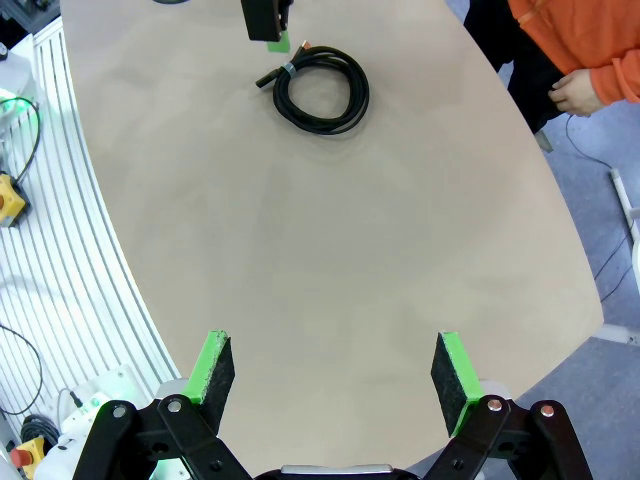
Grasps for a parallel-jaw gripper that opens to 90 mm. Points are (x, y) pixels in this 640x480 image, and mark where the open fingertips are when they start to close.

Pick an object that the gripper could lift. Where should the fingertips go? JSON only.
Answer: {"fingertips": [[249, 87], [297, 89]]}

